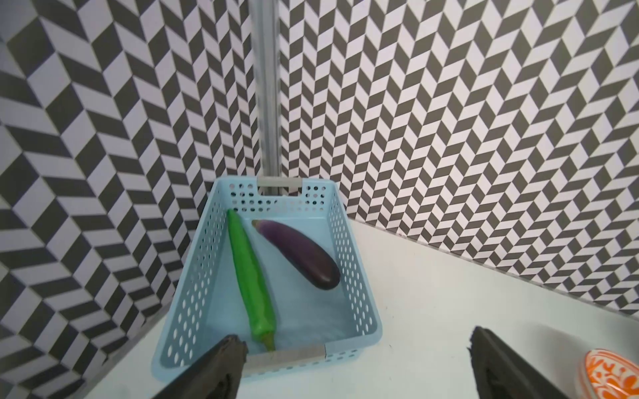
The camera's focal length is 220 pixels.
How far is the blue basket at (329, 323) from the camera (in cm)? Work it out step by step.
Actual span ~ 28.6 cm
Opposite edges: (258, 177), (267, 372)
Span in pixels = sqrt((267 - 258)**2 + (372 - 177)**2) = 195 px
Distance from the camera = focal length * actual span / span in pixels = 220 * 28.6 / 195 = 32.3 cm
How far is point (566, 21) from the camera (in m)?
0.25
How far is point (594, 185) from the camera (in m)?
0.33
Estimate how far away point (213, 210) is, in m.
0.34
